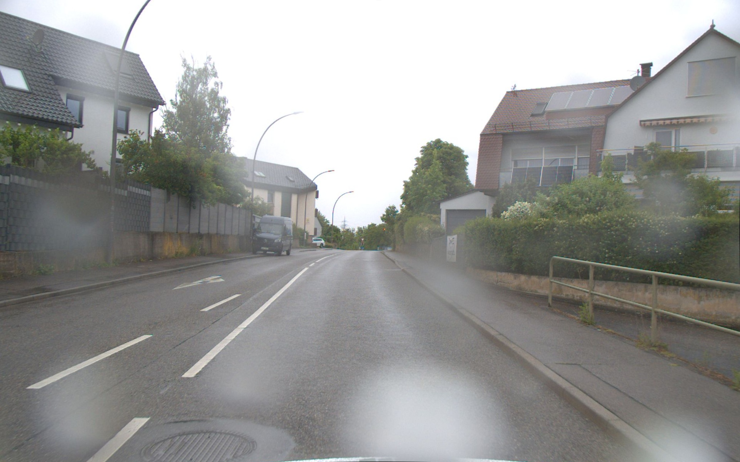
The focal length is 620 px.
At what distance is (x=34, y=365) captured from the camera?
282 inches

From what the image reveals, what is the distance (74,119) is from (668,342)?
27.1 meters

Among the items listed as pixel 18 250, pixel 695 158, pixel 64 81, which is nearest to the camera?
pixel 18 250

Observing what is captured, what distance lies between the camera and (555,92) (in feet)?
127

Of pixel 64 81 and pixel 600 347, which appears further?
pixel 64 81

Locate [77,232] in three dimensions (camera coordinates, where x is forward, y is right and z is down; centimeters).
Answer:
(1891, -907, 15)

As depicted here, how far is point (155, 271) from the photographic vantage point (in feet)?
70.0

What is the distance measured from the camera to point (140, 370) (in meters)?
6.88

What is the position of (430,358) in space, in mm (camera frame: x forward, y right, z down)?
(7736, 676, 1560)

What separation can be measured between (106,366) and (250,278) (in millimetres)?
13603

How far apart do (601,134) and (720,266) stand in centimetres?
2299

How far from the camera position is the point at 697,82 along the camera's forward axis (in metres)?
29.6

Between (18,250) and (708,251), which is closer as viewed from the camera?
(708,251)

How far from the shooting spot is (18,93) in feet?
89.7

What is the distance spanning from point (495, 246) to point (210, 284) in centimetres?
829

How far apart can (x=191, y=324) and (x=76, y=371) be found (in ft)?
11.8

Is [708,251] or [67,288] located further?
[67,288]

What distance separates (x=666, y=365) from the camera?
7.22 m

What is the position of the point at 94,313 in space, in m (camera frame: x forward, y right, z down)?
(11.35, -5.13, 1.51)

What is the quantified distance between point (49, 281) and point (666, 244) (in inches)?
577

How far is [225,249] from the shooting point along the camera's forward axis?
3810 cm

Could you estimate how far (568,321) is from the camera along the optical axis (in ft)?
34.9

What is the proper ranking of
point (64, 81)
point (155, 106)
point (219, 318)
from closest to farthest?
point (219, 318)
point (64, 81)
point (155, 106)
